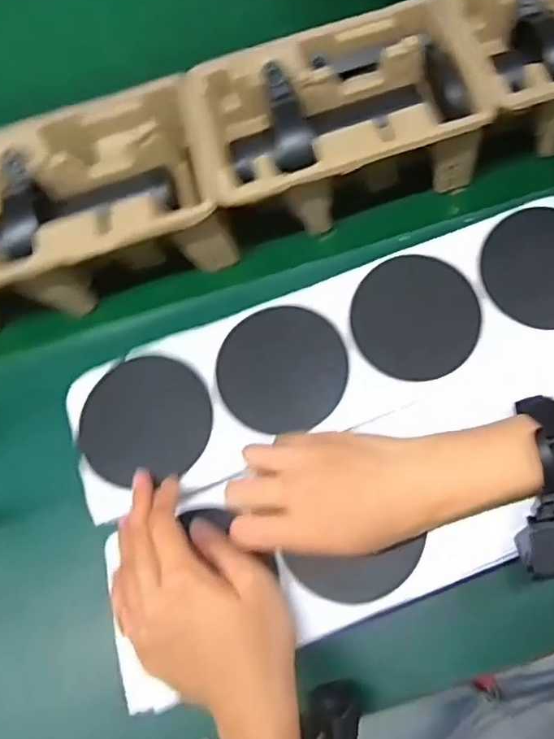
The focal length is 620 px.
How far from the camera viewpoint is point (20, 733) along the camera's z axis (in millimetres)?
600

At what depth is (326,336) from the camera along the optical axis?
44.2 centimetres

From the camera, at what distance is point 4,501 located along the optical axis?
587mm

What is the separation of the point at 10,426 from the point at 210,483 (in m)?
0.254

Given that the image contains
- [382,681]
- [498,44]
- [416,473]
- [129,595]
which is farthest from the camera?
[498,44]

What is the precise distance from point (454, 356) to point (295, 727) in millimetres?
240

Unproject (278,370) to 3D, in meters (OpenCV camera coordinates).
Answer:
(0.006, -0.004, 0.445)

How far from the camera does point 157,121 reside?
0.530 m

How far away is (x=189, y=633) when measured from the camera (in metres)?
0.367

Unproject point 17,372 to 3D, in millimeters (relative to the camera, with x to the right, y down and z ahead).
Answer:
(-223, -5, 611)

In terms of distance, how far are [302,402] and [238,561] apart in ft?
0.356

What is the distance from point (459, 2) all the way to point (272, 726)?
21.56 inches

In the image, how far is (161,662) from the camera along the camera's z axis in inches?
15.16

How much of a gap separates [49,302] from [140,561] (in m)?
0.273

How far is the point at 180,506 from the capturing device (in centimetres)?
42.4

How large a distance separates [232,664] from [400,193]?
0.403 meters

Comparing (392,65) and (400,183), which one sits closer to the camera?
(392,65)

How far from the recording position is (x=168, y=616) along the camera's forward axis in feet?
1.212

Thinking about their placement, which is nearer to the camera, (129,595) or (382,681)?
(129,595)

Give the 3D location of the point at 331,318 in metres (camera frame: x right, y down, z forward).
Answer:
(0.044, -0.041, 0.444)

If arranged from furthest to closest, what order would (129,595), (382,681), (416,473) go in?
(382,681)
(129,595)
(416,473)

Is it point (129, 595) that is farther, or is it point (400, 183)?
point (400, 183)

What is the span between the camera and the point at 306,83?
1.651 feet
